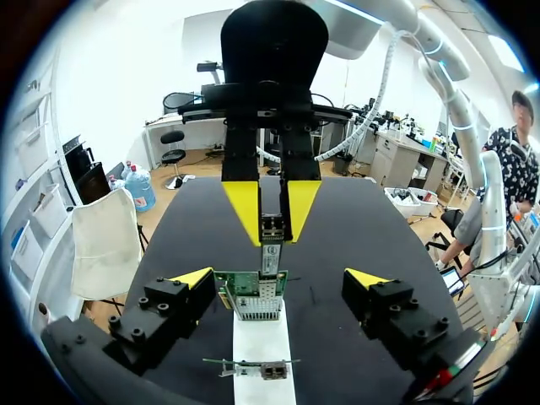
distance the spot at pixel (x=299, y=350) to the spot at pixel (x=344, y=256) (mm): 209
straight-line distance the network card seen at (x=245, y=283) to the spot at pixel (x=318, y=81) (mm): 2942
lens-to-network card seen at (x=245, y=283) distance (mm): 149
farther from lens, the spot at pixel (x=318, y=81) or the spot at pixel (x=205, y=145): spot at pixel (x=205, y=145)
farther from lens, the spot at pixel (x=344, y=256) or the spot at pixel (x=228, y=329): spot at pixel (x=344, y=256)
